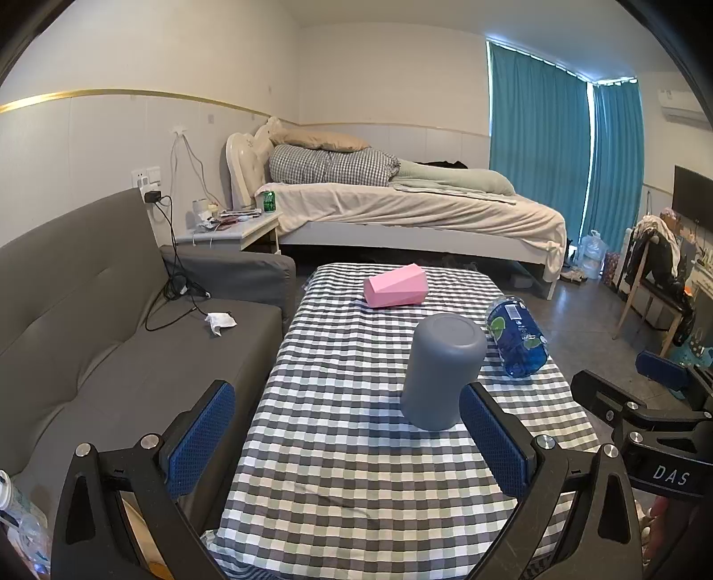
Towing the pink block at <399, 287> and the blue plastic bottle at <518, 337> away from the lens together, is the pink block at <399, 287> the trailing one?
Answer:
no
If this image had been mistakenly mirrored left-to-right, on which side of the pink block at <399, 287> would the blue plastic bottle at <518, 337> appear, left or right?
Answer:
left
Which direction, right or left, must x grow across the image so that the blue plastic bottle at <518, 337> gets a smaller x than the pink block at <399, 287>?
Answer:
left
